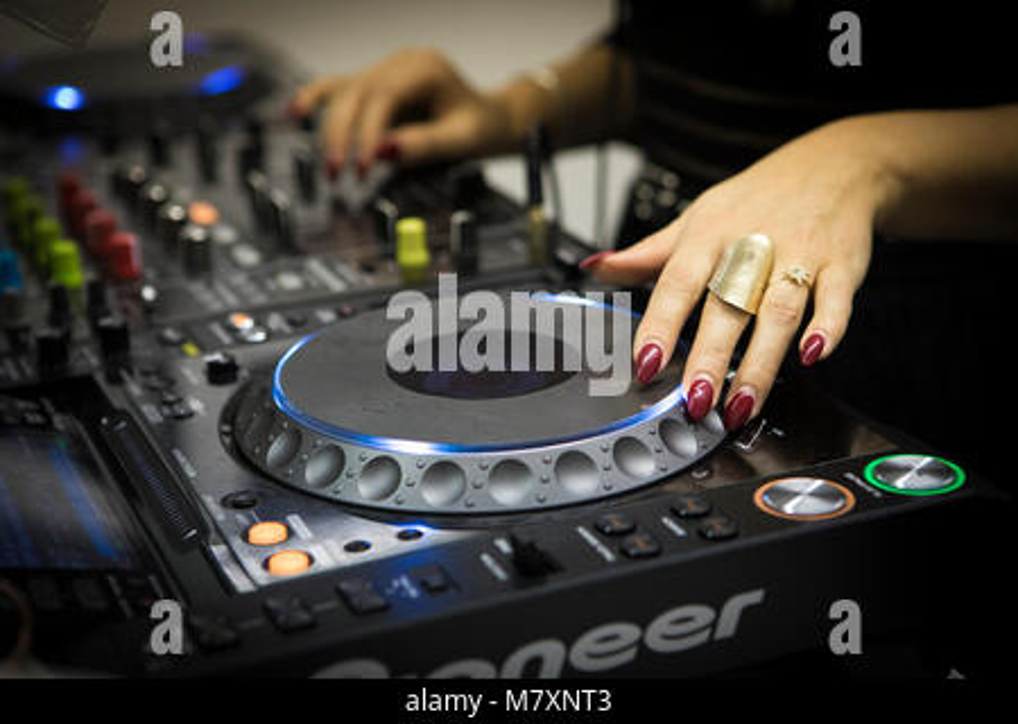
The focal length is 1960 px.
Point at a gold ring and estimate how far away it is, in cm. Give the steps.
Pixel: (745, 272)
Opposite edges: (731, 304), (761, 234)
Apparent size = sqrt((761 - 731)^2 + (304 - 234)^2) = 76 px
Real size ≈ 3.3 cm
Distance from the camera = focal length * real size / apparent size = 1960 * 3.3 / 76 = 85.1 cm
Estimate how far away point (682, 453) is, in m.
0.793
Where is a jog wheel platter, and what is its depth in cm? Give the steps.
Pixel: (464, 419)
Opposite edges: (234, 419), (722, 428)
Apparent size = sqrt((722 - 234)^2 + (428 - 419)^2) = 488 px
Real size ≈ 19.6 cm
Distance from the camera = focal length * real size / apparent size = 1960 * 19.6 / 488 = 78.7 cm
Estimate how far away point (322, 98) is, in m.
1.253
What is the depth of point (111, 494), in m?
0.795
